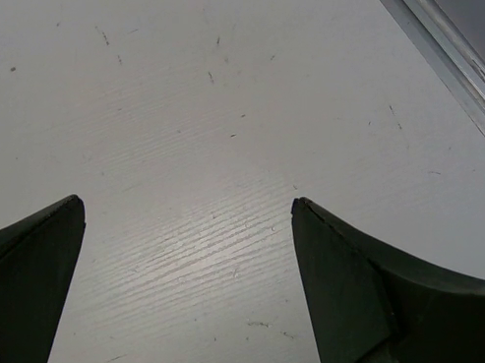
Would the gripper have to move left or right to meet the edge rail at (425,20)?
Right.
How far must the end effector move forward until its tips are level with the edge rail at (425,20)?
Approximately 289 millimeters.
